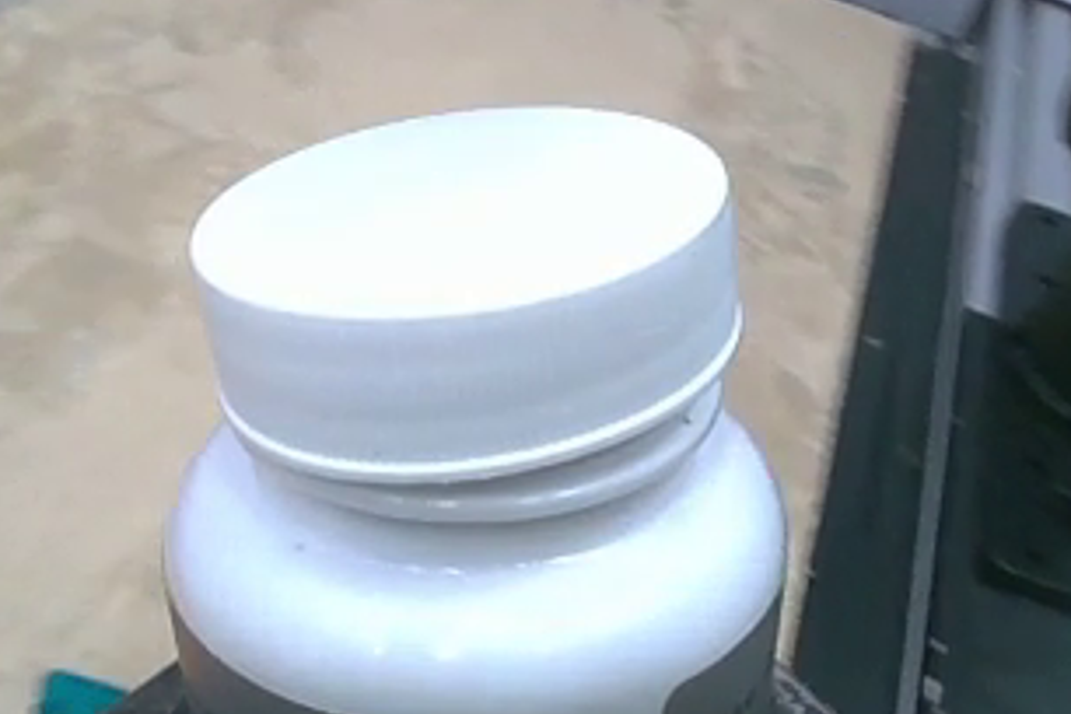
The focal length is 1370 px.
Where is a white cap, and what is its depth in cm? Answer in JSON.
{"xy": [460, 295], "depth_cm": 8.4}
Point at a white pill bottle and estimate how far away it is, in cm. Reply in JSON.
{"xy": [477, 530], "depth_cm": 9.1}
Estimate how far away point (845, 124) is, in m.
0.576
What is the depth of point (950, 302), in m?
0.512
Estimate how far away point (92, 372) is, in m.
0.399
